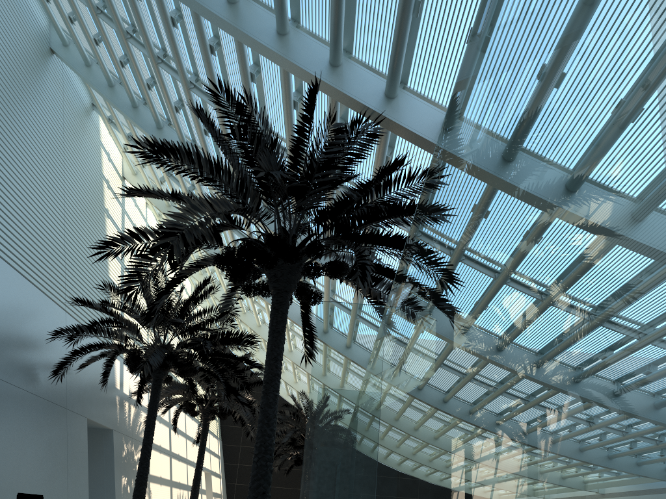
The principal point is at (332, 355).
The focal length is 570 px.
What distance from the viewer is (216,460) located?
34485mm

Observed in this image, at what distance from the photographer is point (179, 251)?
618 cm

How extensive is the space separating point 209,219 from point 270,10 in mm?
4370

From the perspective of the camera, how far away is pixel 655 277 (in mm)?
649

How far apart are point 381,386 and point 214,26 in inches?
349

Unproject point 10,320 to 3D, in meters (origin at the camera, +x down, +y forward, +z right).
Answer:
(-0.70, 11.52, -6.55)

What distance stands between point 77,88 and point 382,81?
44.1 ft

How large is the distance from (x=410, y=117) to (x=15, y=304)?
890 centimetres

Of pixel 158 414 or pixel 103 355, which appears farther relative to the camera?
pixel 158 414

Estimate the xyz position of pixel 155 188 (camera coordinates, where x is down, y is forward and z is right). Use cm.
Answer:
(-630, 2138, -668)

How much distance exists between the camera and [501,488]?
1142mm

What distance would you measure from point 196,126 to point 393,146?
5.64 m

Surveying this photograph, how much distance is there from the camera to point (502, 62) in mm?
1412

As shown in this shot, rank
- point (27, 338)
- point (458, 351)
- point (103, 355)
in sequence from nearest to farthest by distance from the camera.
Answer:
point (458, 351) < point (27, 338) < point (103, 355)

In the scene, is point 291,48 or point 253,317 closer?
point 291,48

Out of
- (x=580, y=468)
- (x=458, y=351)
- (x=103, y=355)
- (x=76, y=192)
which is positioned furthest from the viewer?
(x=76, y=192)

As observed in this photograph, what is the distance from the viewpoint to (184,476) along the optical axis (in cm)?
2522

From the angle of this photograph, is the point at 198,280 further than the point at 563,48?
Yes

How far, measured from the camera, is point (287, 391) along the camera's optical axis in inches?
1445

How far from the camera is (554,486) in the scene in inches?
34.8

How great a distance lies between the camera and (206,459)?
102 ft

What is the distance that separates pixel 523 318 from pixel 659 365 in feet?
1.56

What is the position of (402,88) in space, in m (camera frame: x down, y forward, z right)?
(-3.87, 8.24, 1.01)
